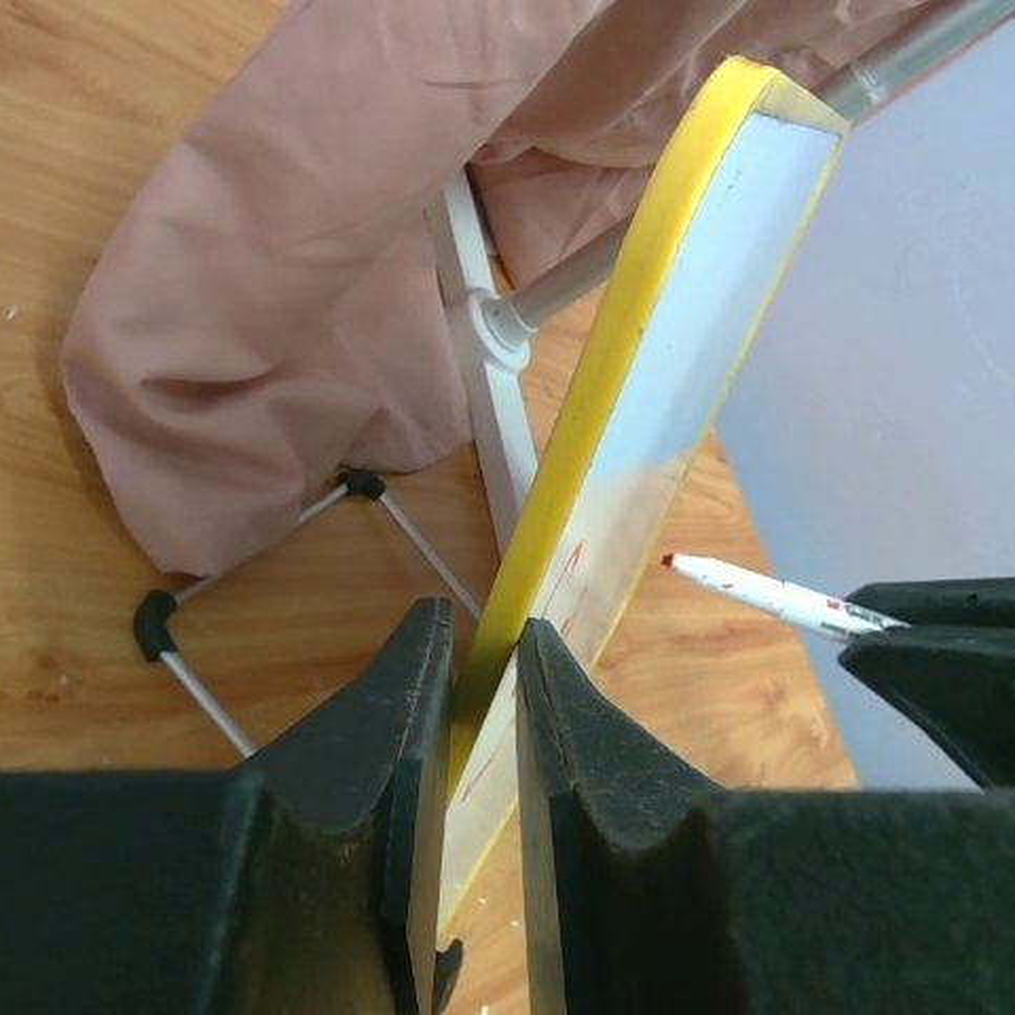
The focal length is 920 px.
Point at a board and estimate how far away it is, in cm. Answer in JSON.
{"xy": [743, 121], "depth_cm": 11.2}
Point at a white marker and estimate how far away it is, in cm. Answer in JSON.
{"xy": [810, 612], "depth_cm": 22.0}
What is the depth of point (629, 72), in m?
0.45
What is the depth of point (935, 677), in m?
0.21
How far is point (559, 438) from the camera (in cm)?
11.9
